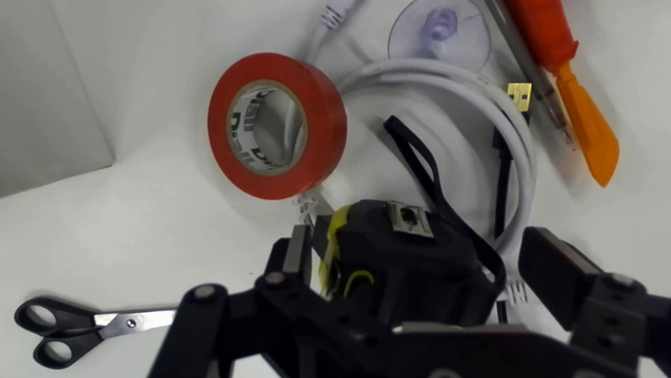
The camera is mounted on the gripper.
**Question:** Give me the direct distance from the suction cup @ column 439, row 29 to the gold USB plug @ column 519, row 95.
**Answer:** 4.9 centimeters

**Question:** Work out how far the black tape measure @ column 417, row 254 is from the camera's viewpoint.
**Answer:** 14.3 centimeters

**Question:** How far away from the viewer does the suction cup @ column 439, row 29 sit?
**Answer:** 17.9 centimeters

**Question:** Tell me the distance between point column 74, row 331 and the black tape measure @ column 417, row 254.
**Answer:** 23.6 centimeters

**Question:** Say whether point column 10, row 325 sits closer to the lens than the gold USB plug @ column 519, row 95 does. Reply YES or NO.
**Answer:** NO

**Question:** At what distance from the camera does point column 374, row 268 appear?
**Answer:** 14.1 centimeters

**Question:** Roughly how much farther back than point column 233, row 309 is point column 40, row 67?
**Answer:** 7.6 centimeters

